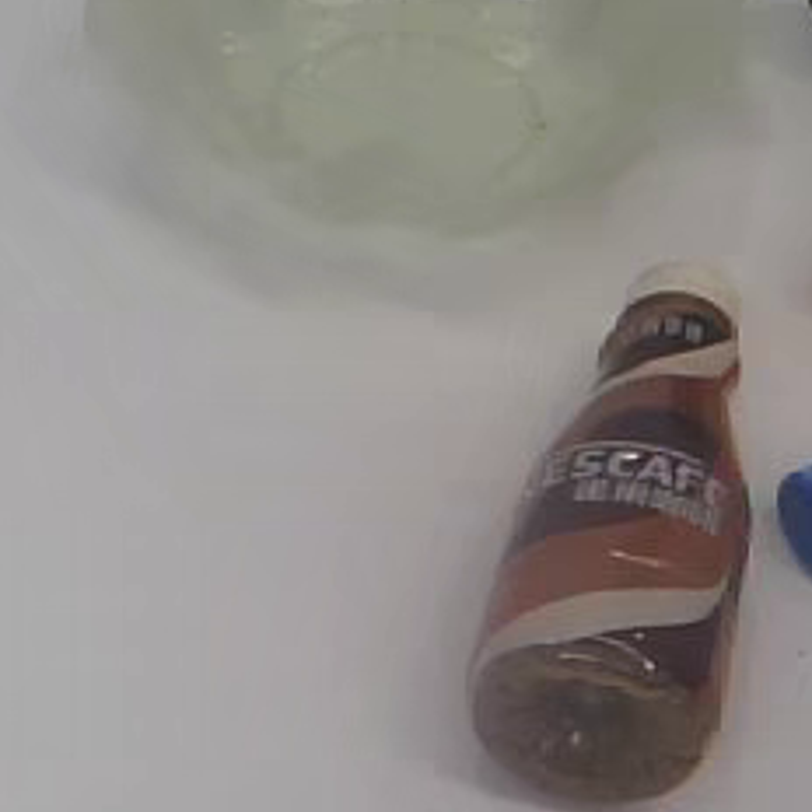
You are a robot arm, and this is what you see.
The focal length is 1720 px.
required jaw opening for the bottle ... 5.4 cm
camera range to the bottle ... 39.2 cm
